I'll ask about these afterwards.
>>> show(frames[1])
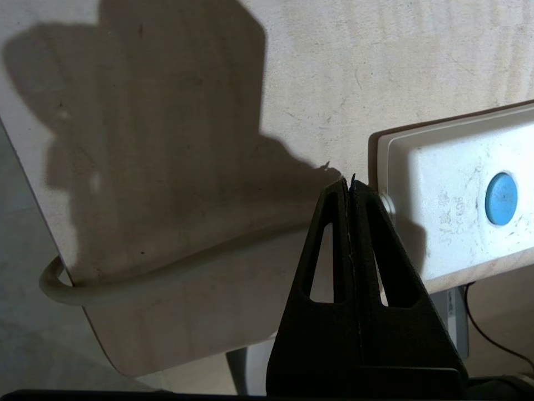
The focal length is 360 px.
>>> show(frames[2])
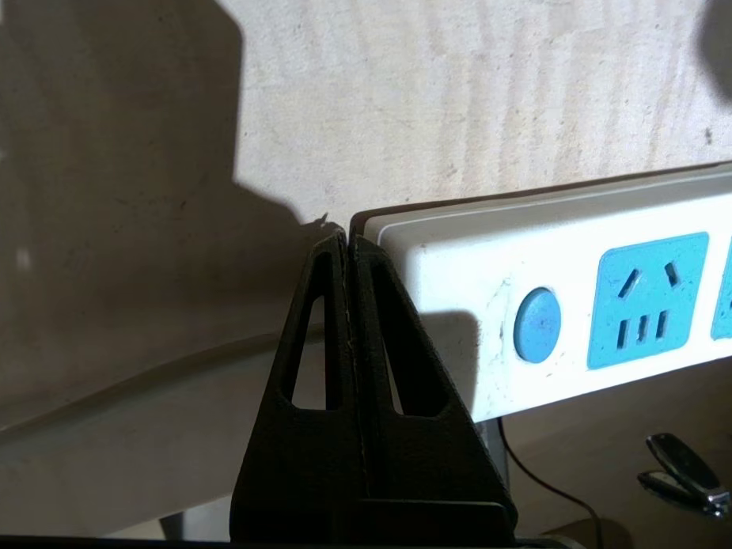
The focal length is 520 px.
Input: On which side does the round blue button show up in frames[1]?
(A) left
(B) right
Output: B
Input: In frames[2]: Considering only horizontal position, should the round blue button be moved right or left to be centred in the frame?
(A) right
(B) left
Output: B
